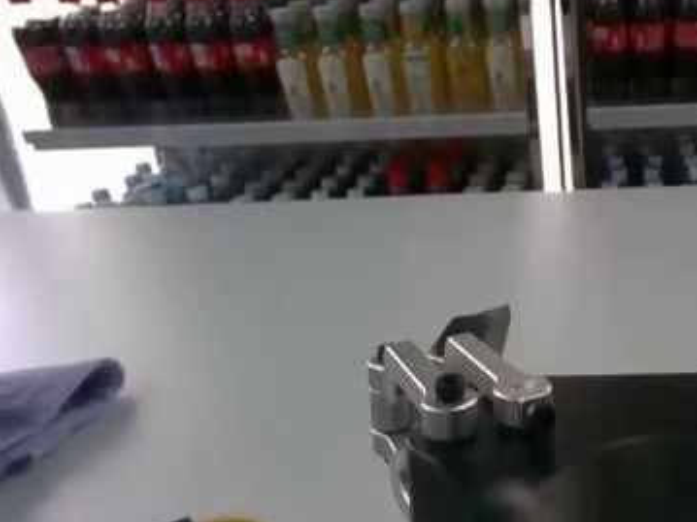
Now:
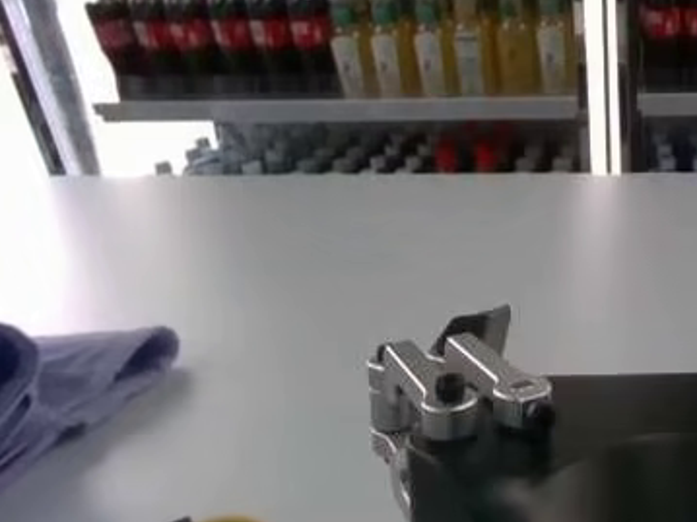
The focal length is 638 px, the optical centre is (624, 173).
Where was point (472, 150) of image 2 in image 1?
[425, 168]
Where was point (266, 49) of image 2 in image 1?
[209, 72]
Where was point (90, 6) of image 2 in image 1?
[17, 31]
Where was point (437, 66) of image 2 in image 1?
[387, 86]
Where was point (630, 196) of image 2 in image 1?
[586, 210]
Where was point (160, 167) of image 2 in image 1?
[97, 195]
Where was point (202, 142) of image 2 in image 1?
[143, 168]
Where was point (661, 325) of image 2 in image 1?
[605, 331]
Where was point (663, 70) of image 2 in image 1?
[610, 85]
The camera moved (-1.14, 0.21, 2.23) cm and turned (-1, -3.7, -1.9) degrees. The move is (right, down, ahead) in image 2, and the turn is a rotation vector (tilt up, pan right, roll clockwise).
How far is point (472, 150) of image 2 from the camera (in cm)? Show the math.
In image 1: (425, 168)
Lens distortion: small
Without the rotation = (425, 168) rotated by (1, 3.7, 1.9) degrees = (470, 151)
Parallax in x = 470 - 472 = -2 px, too small to triangulate
Depth by eye ~ 125.6 cm
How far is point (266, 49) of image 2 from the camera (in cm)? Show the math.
In image 1: (209, 72)
Lens distortion: small
Without the rotation = (209, 72) rotated by (1, 3.7, 1.9) degrees = (268, 52)
Parallax in y = 52 - 49 = 3 px, too small to triangulate
Depth by eye ~ 112.1 cm
